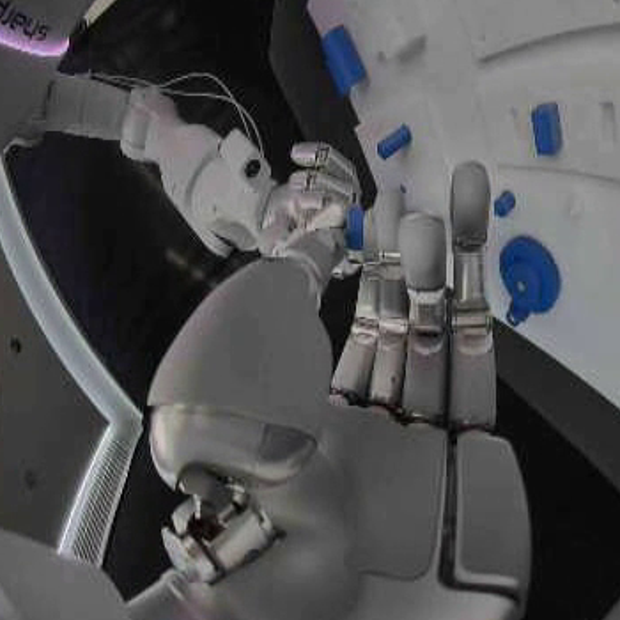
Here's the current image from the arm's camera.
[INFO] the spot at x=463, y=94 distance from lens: 0.13 meters
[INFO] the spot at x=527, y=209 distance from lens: 0.13 meters
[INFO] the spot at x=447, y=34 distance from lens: 0.10 meters
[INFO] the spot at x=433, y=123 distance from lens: 0.17 meters
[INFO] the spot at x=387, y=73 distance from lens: 0.19 meters
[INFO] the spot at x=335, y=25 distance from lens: 0.20 meters
